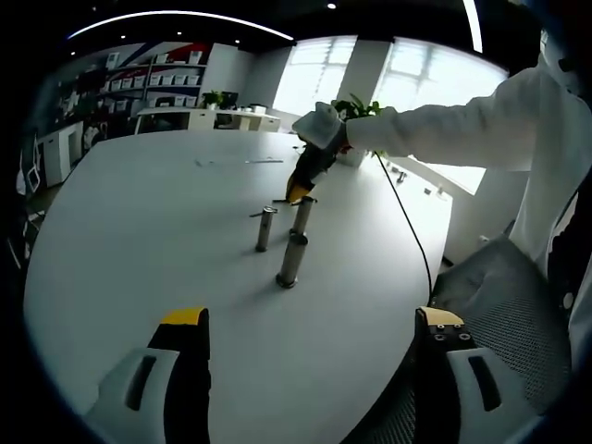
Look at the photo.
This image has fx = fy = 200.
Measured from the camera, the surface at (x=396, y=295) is 25.9 cm away.
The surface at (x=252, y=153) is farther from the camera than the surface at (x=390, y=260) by 32.5 cm.
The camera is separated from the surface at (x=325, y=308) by 21.2 cm.
